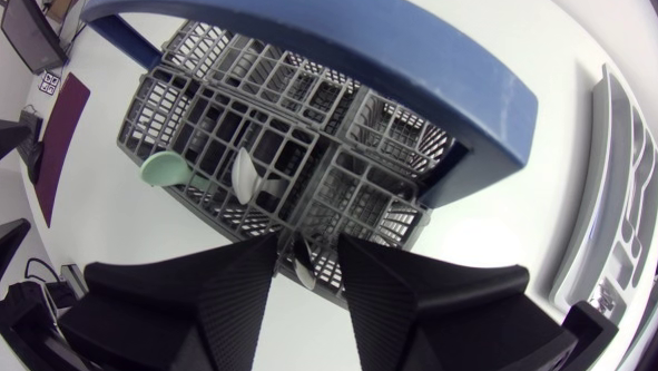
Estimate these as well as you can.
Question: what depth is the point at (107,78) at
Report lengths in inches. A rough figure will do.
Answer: 12 inches

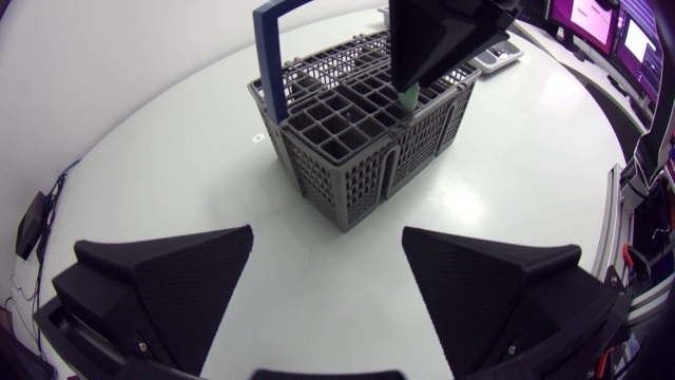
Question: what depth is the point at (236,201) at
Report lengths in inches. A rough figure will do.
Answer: 11 inches

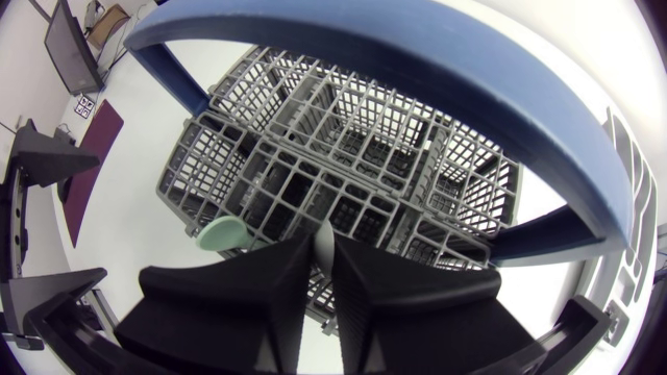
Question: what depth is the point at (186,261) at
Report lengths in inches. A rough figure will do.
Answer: 10 inches

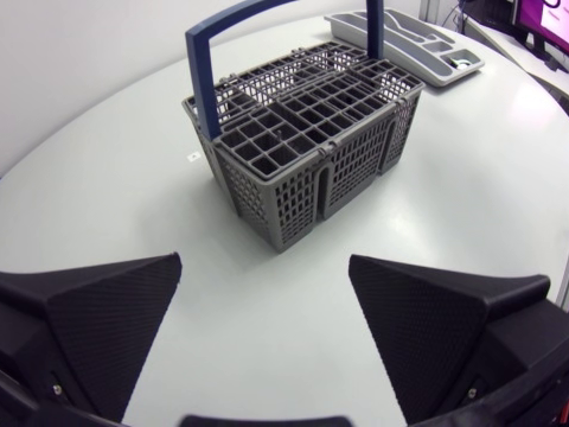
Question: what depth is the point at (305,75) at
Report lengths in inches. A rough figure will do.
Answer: 10 inches

